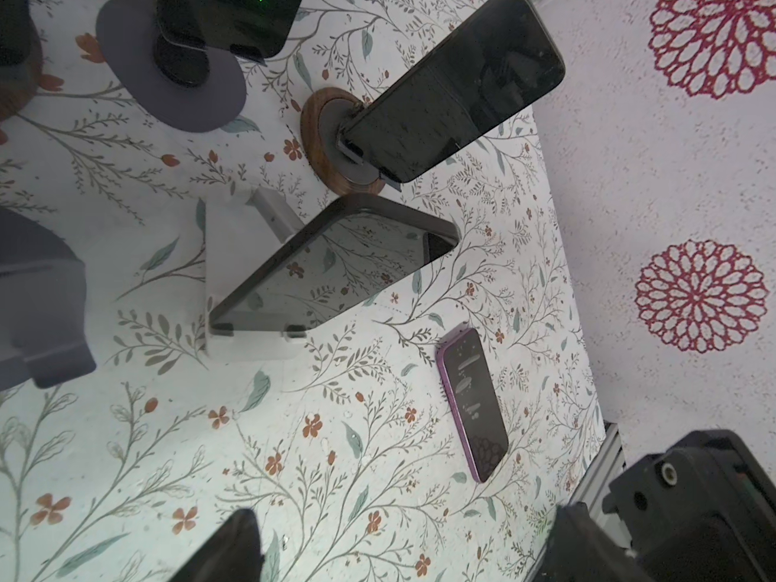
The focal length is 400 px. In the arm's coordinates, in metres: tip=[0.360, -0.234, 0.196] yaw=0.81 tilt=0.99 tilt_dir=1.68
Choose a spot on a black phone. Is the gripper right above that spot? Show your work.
Black phone: pixel (493, 65)
Going straight down, the gripper lands at: (169, 456)
Error right in the picture ≈ 0.110 m
Error up in the picture ≈ 0.215 m
Picture right, in the arm's axes = (cos(yaw), sin(yaw)) = (cos(0.81), sin(0.81)) = (0.689, 0.724)
Picture up, in the arm's axes = (-sin(yaw), cos(yaw)) = (-0.724, 0.689)
Move = error right × picture right + error up × picture up = 0.110 × (0.689, 0.724) + 0.215 × (-0.724, 0.689) = (-0.080, 0.228) m
Goal = tip + move = (0.360, -0.234) + (-0.080, 0.228) = (0.280, -0.006) m
Length of the move = √((-0.080)² + 0.228²) = 0.242 m
Lined up (within 0.02 m)? 0.242 ≥ 0.02, so no
